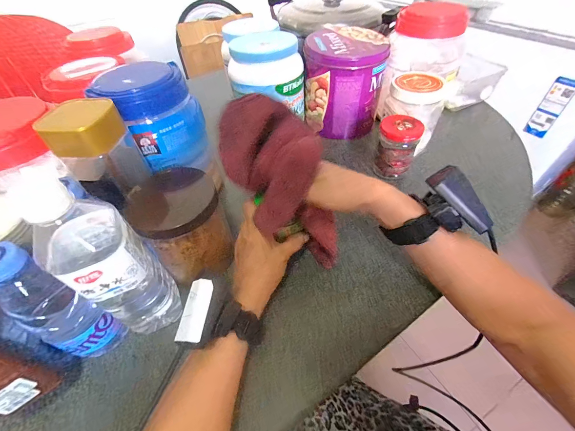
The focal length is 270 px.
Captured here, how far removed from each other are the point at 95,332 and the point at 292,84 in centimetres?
46.0

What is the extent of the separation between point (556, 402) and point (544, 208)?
5.359 feet

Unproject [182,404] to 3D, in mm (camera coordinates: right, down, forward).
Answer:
(-87, 157, 227)

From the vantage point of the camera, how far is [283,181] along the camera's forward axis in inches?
11.18

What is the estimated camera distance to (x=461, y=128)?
0.56 metres

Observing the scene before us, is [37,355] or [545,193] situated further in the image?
[545,193]

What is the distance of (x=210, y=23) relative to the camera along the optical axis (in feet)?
3.51

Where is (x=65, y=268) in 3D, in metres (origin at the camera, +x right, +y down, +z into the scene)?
(-0.194, 0.046, 0.240)

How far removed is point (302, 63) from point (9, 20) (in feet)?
2.20

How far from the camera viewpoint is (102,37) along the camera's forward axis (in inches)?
19.61

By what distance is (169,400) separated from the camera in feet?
0.75

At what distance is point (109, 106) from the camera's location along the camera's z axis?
283mm

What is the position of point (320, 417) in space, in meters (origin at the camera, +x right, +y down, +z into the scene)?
(0.049, 0.298, 0.405)

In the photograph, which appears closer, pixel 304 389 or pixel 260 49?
pixel 304 389

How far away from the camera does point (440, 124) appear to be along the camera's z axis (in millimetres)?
590

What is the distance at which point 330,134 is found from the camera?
55.7 centimetres

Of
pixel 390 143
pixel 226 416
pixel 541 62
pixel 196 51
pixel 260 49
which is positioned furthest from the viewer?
pixel 196 51

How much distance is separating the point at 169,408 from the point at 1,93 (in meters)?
0.72

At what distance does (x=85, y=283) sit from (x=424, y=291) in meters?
0.36

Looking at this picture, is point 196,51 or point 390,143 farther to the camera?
point 196,51

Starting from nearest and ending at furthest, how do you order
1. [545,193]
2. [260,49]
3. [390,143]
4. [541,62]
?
1. [390,143]
2. [260,49]
3. [541,62]
4. [545,193]

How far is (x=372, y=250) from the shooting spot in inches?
15.21

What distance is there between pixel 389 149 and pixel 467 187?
7.42 inches
